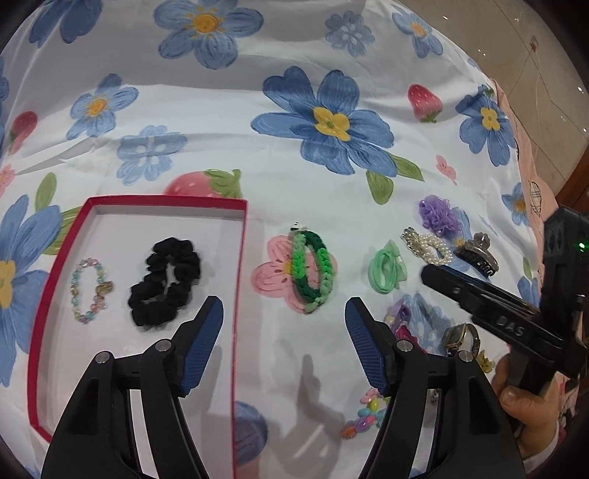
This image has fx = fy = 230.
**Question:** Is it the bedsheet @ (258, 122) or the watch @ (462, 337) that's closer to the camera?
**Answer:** the watch

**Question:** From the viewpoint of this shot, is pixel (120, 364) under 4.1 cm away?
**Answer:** nope

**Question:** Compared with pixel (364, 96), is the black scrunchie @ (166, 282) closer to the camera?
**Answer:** yep

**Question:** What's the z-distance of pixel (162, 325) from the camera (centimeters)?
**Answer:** 16.9 cm

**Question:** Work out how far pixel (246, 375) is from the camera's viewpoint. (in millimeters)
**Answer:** 157 mm

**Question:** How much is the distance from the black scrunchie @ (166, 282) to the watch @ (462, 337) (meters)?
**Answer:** 0.319 m

